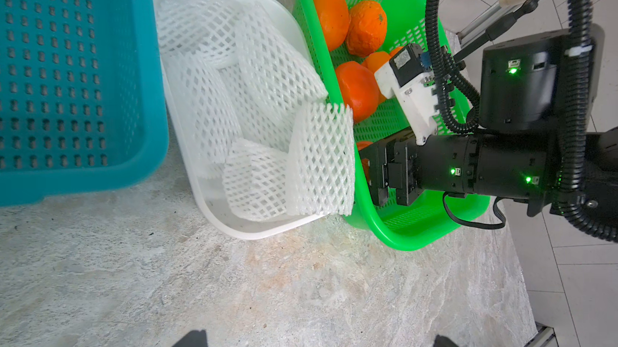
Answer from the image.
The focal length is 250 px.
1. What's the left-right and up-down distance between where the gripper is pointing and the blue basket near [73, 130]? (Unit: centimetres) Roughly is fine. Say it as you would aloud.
left: twenty-two centimetres, up: four centimetres
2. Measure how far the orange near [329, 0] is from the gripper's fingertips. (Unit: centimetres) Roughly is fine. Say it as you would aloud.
thirty-seven centimetres
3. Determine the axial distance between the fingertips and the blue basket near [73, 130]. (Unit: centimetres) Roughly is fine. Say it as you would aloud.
sixteen centimetres
